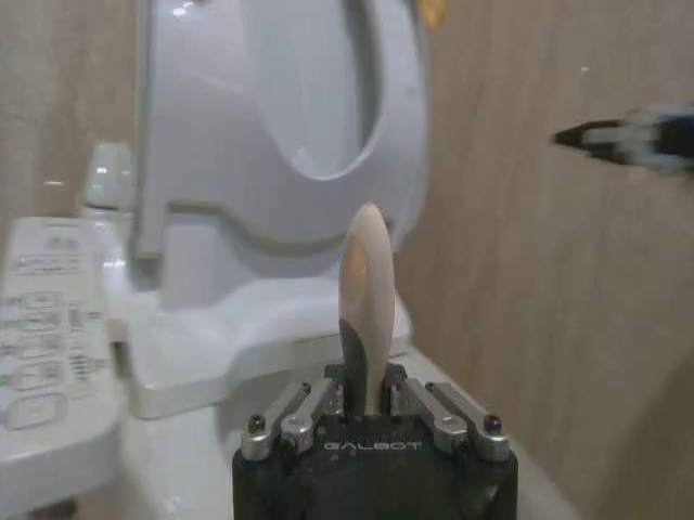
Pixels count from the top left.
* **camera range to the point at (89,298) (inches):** 12
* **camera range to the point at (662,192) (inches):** 22
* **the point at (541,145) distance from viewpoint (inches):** 27
